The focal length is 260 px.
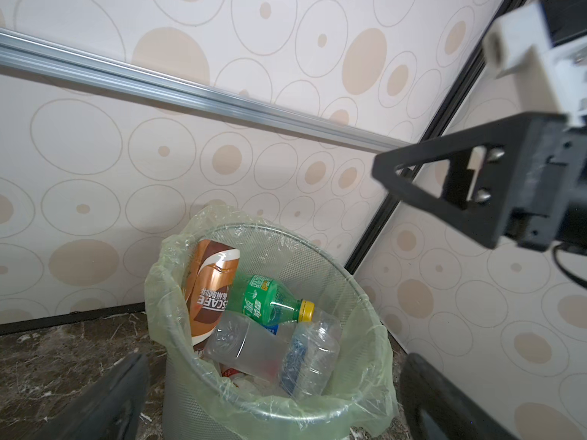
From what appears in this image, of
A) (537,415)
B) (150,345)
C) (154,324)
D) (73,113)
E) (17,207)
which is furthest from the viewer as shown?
(537,415)

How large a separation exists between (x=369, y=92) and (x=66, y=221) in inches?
24.04

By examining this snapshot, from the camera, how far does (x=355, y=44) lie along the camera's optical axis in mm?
476

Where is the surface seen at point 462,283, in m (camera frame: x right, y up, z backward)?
(0.425, -0.152, -0.684)

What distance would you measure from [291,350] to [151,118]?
1.232ft

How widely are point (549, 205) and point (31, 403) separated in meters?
0.612

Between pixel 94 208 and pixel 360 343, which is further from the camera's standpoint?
pixel 94 208

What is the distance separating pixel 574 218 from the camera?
167 mm

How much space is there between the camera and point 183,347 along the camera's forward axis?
210 mm

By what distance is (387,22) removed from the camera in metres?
0.485

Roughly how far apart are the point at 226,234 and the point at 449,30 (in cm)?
61.8

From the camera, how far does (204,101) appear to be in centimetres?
37.0

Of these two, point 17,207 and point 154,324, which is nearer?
point 154,324

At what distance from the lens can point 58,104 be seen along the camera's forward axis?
12.08 inches

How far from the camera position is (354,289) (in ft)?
1.241

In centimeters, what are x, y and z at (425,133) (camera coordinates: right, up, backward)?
(35.4, 21.9, -72.6)

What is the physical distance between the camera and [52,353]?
39.4cm
